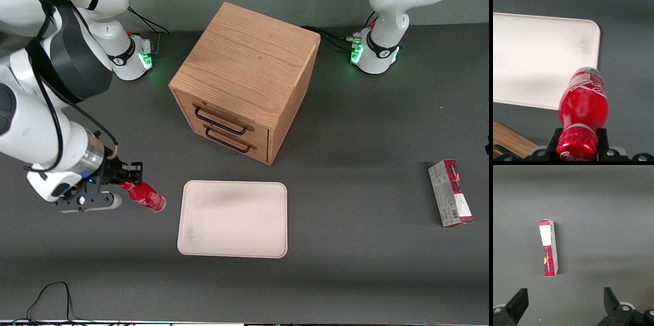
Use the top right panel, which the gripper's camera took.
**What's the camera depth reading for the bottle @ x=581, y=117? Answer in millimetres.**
It's 152 mm away.

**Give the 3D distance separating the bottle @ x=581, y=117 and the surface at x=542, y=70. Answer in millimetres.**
Around 416 mm.

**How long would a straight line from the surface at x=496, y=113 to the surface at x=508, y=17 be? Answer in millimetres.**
Just about 299 mm.

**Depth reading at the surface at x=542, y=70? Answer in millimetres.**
Around 552 mm.

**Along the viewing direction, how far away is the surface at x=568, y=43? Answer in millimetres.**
526 mm or so.

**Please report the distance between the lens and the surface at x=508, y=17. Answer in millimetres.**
It's about 544 mm away.

